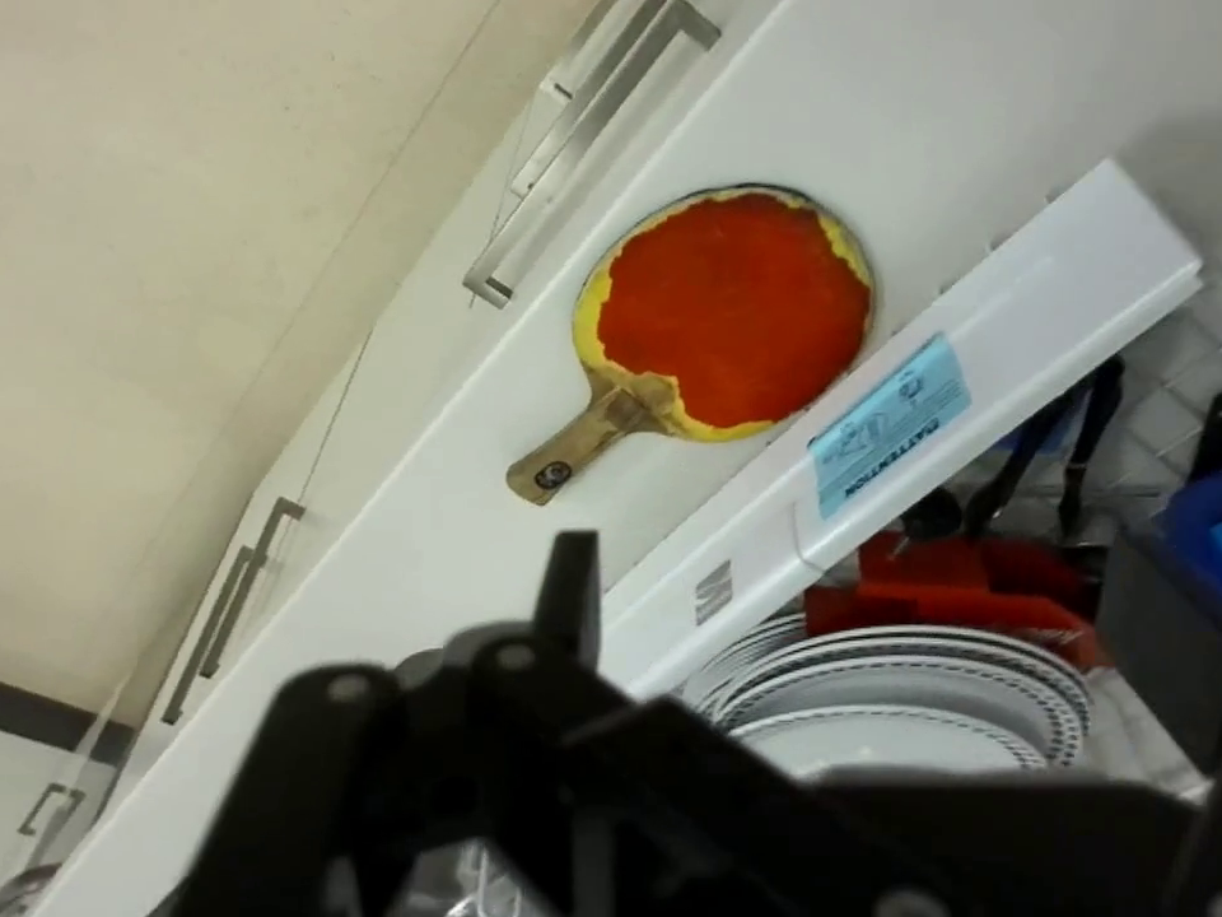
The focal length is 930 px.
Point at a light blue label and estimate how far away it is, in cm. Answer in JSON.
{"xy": [889, 427], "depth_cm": 49.6}
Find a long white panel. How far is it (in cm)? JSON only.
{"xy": [1054, 280], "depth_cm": 44.3}
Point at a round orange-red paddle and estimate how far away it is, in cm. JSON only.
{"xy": [738, 312], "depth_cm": 51.8}
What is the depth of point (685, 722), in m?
0.095
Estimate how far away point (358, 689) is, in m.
0.106
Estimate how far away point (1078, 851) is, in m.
0.086
